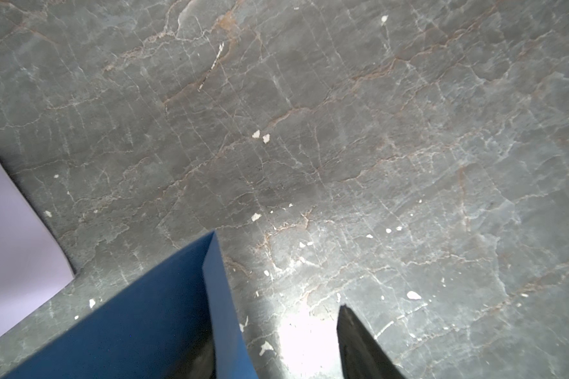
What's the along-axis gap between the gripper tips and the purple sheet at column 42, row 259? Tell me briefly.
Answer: Something like 5.6 cm.
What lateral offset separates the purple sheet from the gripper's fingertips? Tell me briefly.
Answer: Maybe 17.8 cm to the left.
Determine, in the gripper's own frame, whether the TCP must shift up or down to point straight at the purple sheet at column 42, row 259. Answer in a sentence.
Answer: You'd move down.
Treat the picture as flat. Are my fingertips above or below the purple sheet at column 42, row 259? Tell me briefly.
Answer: In the picture, the fingertips are below the purple sheet at column 42, row 259.
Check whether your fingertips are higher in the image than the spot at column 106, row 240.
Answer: No.
